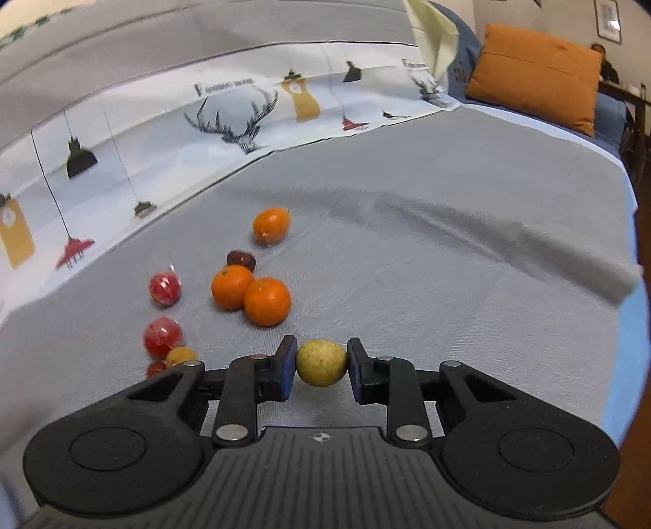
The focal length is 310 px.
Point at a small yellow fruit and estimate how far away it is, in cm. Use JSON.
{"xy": [322, 360], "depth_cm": 12.0}
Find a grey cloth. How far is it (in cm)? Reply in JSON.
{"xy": [444, 236], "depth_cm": 26.9}
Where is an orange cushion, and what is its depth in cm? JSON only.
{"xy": [541, 76], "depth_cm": 68.9}
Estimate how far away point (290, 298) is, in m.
0.227
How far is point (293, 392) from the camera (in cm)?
17.4
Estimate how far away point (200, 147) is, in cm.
48.1
